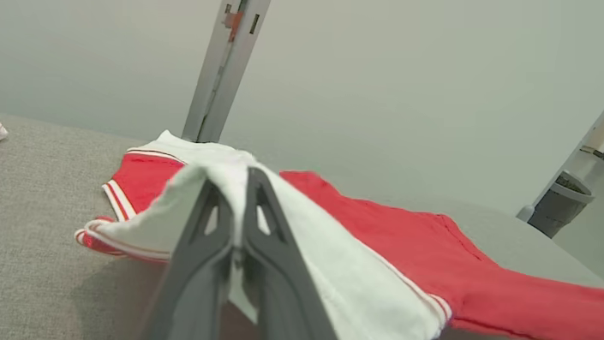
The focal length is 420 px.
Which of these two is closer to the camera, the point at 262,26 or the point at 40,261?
the point at 40,261

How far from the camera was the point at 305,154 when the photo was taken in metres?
0.915

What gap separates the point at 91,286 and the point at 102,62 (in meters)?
0.504

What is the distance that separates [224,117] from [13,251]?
569mm

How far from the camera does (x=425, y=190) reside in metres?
1.114

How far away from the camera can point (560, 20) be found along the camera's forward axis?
3.186ft

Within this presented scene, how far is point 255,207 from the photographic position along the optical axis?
87 mm

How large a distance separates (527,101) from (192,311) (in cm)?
115.6

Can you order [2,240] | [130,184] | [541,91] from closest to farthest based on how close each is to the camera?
[2,240] < [130,184] < [541,91]

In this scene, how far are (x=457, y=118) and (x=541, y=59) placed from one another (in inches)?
8.73

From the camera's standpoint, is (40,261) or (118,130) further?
(118,130)

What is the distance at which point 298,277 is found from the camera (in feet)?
0.244

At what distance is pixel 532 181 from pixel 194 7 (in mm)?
1031

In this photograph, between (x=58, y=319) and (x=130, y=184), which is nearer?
(x=58, y=319)

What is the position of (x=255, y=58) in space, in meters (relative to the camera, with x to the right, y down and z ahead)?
(-0.084, -0.203, 0.755)

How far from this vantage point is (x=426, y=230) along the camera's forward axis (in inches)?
20.43

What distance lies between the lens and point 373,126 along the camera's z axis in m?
0.941

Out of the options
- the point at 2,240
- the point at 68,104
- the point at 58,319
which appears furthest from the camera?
the point at 68,104

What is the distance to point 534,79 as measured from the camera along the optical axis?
1.040 metres

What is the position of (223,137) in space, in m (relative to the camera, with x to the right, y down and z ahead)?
(-0.155, -0.064, 0.811)

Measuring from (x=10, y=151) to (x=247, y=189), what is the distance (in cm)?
35.5

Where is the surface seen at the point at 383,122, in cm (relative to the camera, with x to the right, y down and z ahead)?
(17.2, -10.3, 94.8)

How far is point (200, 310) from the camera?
66 millimetres
